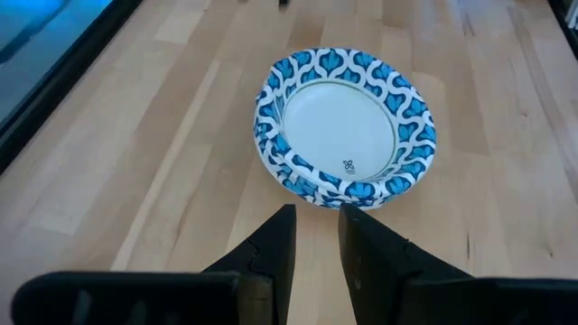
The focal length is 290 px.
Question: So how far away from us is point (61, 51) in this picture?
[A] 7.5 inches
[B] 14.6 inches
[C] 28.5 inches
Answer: B

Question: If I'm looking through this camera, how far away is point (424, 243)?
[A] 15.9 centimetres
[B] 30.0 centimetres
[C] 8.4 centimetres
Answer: B

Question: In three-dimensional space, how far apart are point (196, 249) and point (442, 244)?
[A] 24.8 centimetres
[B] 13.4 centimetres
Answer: A

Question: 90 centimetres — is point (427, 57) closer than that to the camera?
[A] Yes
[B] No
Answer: A

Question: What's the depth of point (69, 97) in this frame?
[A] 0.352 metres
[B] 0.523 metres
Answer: A

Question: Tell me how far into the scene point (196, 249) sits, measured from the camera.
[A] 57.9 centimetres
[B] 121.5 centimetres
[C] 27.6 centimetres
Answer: C

